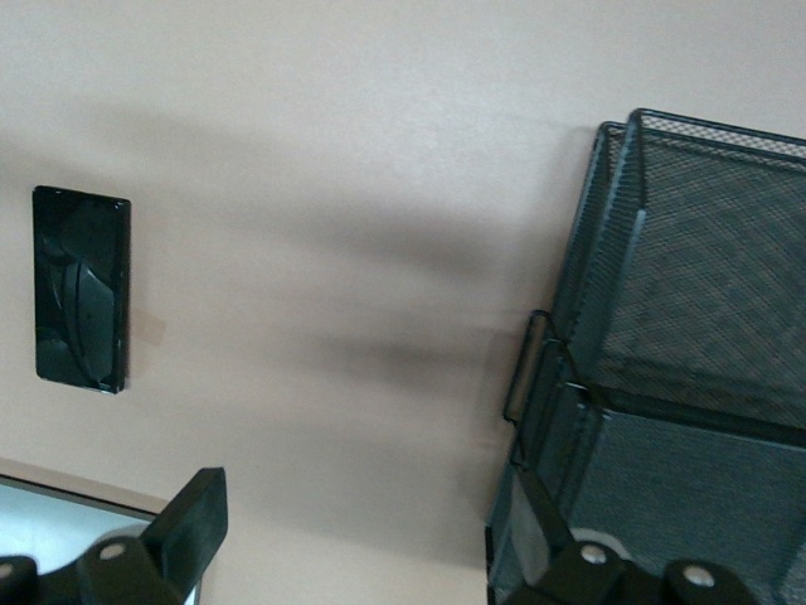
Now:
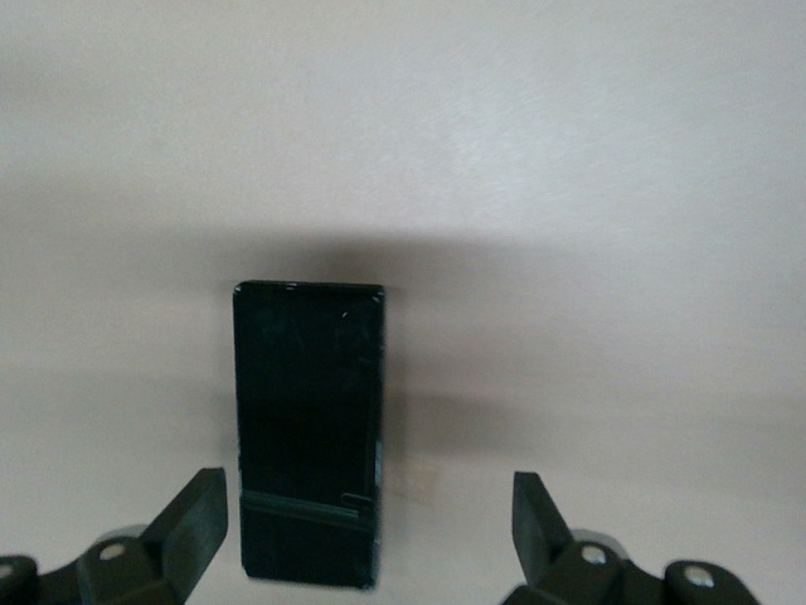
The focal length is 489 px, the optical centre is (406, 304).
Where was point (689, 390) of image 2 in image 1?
[310, 289]
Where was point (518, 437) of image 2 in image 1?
[209, 307]
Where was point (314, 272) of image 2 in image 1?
[86, 185]
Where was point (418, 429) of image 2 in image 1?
[150, 294]
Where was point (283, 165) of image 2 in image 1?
[67, 114]
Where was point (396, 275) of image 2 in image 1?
[135, 193]
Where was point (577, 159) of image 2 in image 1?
[241, 134]
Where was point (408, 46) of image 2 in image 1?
[141, 49]
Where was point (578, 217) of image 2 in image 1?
[242, 171]
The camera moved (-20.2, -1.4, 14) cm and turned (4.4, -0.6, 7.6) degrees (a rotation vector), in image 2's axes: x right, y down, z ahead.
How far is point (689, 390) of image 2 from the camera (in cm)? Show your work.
Match in image 1: (310, 289)
Lens distortion: small
Corrected for the turn = (310, 289) rotated by (-4.4, 0.6, -7.6) degrees = (316, 339)
Parallax in x = 316 − 689 = -373 px
Pixels from centre = 316 − 406 = -90 px
Depth = (focal length × move right − pixels from centre × move ahead) ÷ parallax = (489 × (-20.2) − (-90) × 14) ÷ (-373) = (-9877.8 − (-1260)) ÷ (-373) = -8617.8 ÷ (-373) = 23.1 cm
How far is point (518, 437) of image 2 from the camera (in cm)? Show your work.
Match in image 1: (209, 307)
Lens distortion: small
Corrected for the turn = (209, 307) rotated by (-4.4, 0.6, -7.6) degrees = (218, 370)
Parallax in x = 218 − 518 = -300 px
Pixels from centre = 218 − 406 = -188 px
Depth = (focal length × move right − pixels from centre × move ahead) ÷ parallax = (489 × (-20.2) − (-188) × 14) ÷ (-300) = (-9877.8 − (-2632)) ÷ (-300) = -7245.8 ÷ (-300) = 24.2 cm
